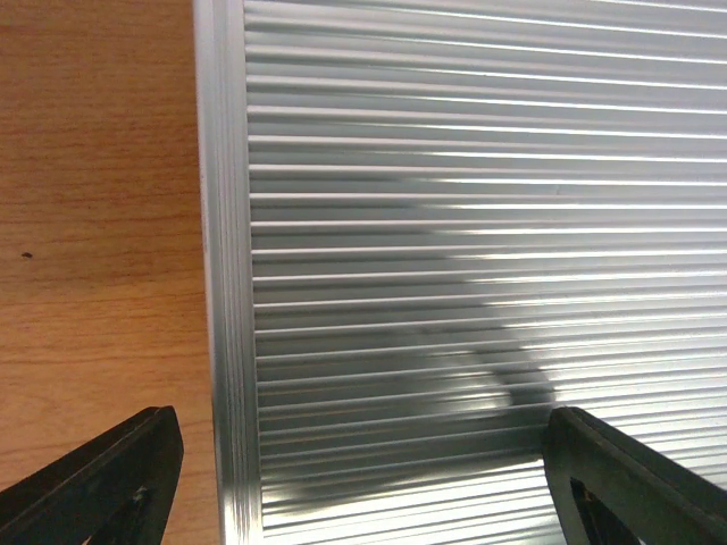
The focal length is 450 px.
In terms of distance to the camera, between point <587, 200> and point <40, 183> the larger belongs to point <40, 183>.
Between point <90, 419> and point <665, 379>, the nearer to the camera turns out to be point <665, 379>.
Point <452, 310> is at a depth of 9 cm.
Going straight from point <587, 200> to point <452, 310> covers 3 cm.
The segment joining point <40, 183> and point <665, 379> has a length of 17 cm.
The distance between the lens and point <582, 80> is 8 cm.
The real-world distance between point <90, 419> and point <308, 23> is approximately 13 cm.
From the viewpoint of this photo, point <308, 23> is 7 cm away.
